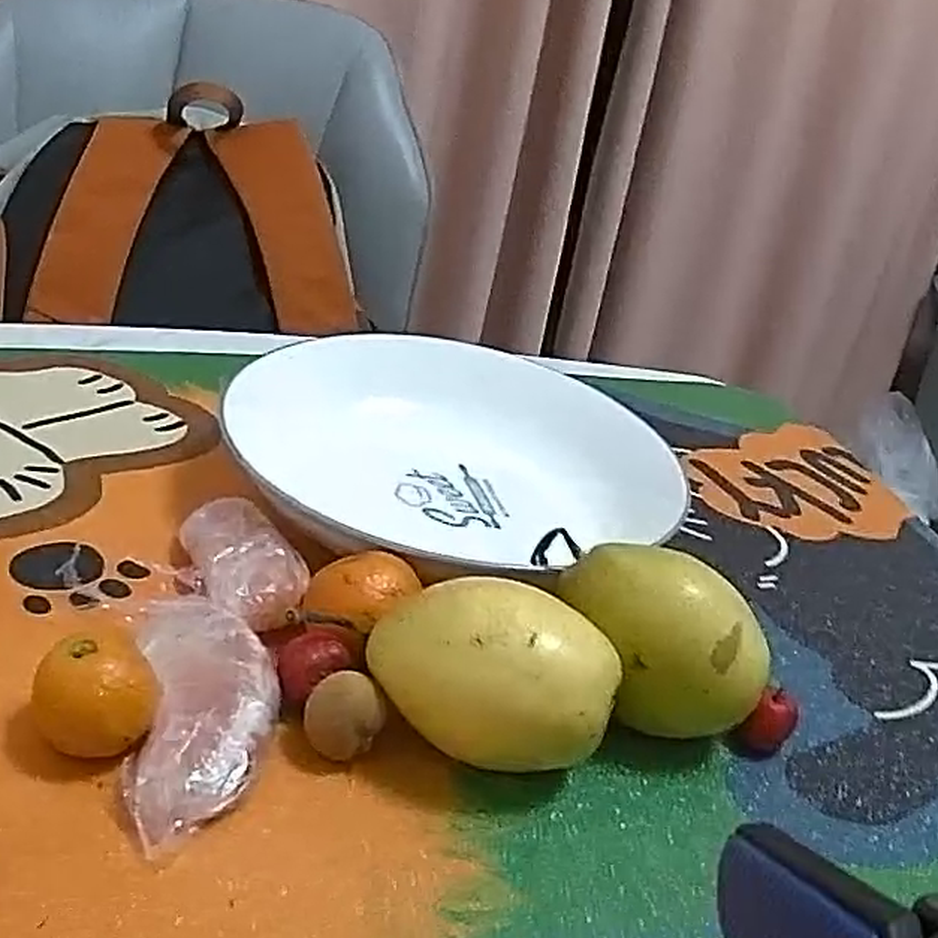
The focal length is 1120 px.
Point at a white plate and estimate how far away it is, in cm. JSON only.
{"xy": [440, 452], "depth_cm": 53.2}
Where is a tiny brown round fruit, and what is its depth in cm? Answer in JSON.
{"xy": [349, 708], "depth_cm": 34.8}
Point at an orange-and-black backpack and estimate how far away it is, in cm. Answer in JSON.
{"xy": [132, 222], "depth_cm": 82.0}
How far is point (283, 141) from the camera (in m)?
0.864
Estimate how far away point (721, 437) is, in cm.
62.1
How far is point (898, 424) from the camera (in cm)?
203.0
